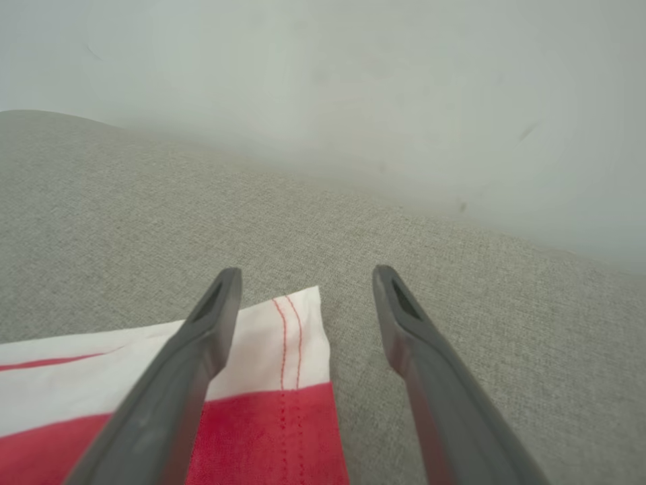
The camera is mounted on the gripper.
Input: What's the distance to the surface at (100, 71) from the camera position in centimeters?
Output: 35.3 cm
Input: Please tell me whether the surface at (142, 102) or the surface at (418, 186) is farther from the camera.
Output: the surface at (142, 102)
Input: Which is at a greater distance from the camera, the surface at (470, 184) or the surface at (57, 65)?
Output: the surface at (57, 65)
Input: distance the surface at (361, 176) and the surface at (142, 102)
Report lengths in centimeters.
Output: 25.9 cm
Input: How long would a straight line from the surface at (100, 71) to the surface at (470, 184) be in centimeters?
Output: 40.4 cm
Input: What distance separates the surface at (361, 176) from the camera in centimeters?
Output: 32.5 cm
